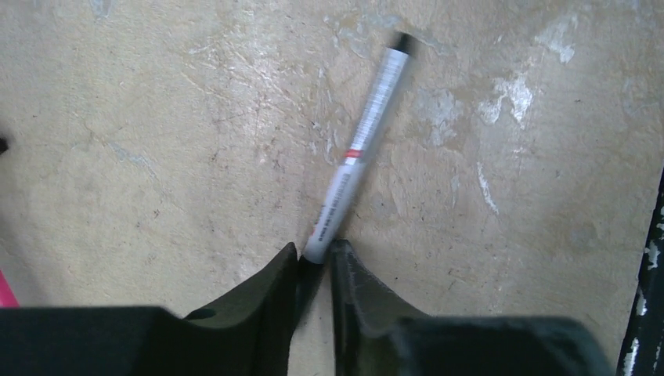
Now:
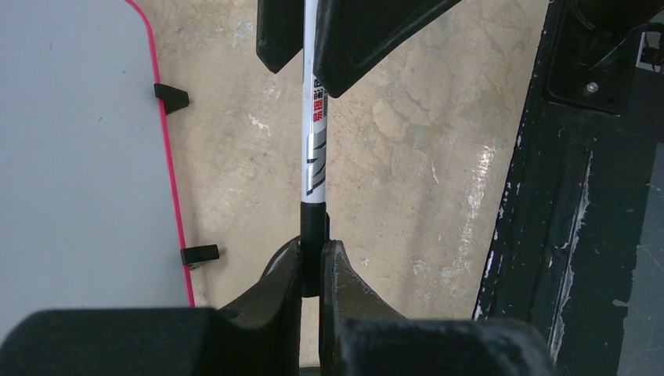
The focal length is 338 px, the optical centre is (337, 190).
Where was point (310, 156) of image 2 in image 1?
moved
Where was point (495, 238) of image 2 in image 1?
[640, 312]
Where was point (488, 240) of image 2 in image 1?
[625, 311]
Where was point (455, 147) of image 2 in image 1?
[529, 124]
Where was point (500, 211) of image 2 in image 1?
[651, 252]
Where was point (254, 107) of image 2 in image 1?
[112, 126]
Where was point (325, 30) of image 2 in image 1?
moved
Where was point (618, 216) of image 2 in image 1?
out of view
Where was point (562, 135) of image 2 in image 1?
out of view
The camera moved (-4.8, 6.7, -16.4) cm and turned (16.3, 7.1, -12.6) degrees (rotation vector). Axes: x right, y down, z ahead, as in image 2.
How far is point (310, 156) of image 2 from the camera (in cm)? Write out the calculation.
Same point in image 1: it moved, so can't triangulate
Estimated depth ≈ 13.5 cm
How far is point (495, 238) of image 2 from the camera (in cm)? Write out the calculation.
Same point in image 1: (640, 312)
Lens distortion: small
Without the rotation = (640, 312) rotated by (-16.3, -7.1, 12.6) degrees = (572, 485)
Disparity in y = 485 - 238 = 247 px
Pixels from centre = 485 - 190 = 295 px
Depth = (focal length × move down - pixels from centre × move ahead) / disparity = (338 × 6.7 - 295 × (-16.4)) / 247 = (2264.6 - (-4838)) / 247 = 7102.6 / 247 = 28.8 cm
